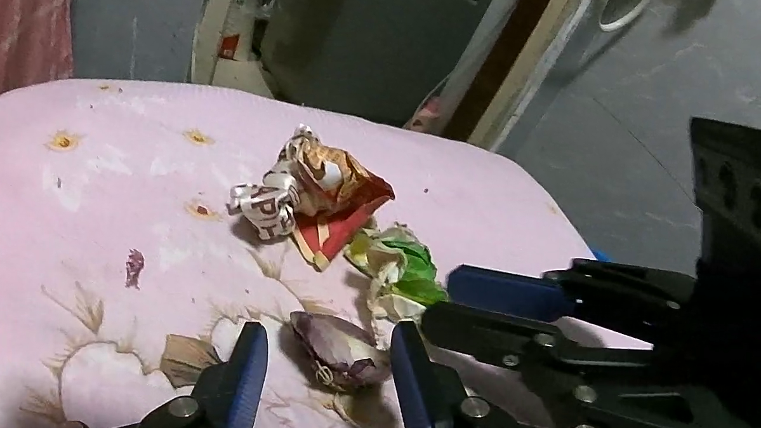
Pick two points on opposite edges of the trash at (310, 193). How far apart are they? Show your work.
Actual size ≈ 5.0 cm
Endpoints: (266, 240), (350, 154)
Size in pixels = √((350 - 266)² + (240 - 154)²) = 120 px
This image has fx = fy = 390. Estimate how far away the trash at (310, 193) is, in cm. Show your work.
Distance from the camera = focal length · actual size / size in pixels = 390 · 5.0 / 120 = 16.2 cm
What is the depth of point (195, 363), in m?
0.112
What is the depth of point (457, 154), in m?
0.299
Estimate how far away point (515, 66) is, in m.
0.812
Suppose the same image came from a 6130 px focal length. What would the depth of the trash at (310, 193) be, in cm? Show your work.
Distance from the camera = focal length · actual size / size in pixels = 6130 · 5.0 / 120 = 255.4 cm
